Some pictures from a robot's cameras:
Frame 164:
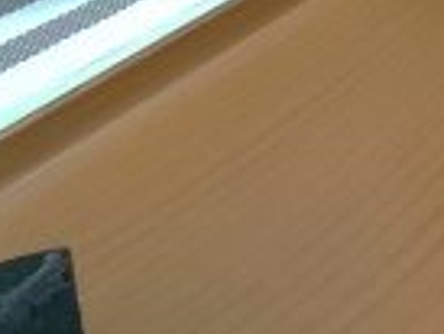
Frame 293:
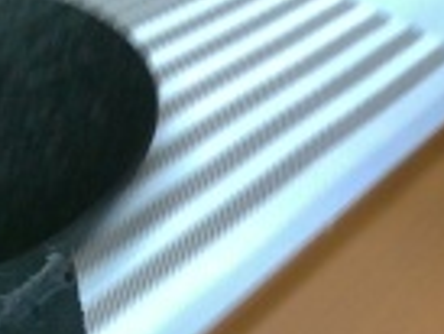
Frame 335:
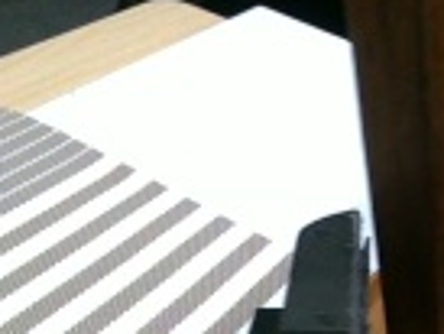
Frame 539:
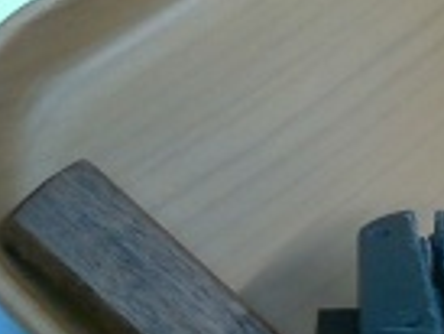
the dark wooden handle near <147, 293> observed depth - 99 mm
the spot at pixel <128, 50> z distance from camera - 131 mm
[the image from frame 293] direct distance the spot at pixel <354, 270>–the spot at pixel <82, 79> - 154 mm
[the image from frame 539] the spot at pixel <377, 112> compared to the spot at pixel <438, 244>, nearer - the spot at pixel <438, 244>
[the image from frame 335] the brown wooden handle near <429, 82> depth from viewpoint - 70 mm
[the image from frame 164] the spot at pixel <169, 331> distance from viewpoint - 164 mm
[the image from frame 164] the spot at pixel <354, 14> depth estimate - 244 mm
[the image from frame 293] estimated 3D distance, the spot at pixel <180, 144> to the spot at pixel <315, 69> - 87 mm
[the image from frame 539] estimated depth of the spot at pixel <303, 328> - 109 mm
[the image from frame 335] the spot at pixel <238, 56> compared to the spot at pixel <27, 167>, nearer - the spot at pixel <27, 167>
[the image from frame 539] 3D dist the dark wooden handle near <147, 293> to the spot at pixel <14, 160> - 34 mm
